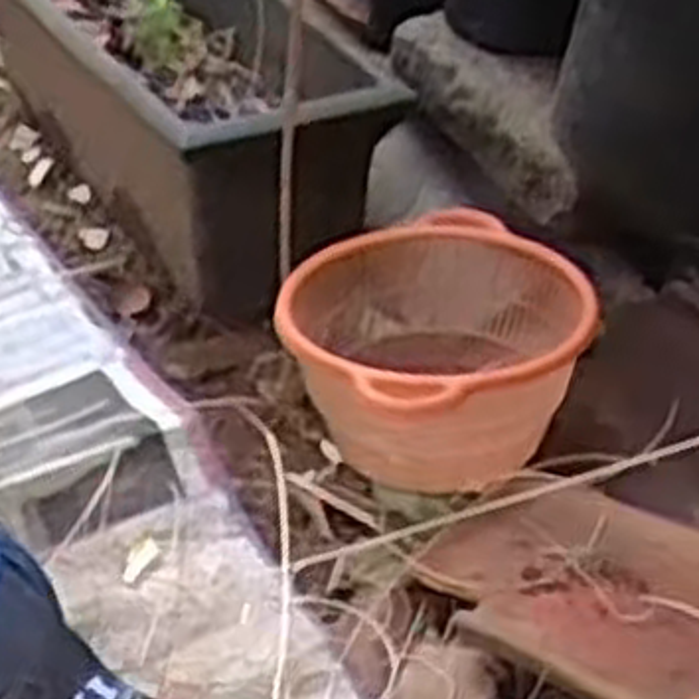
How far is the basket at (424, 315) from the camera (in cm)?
124.6
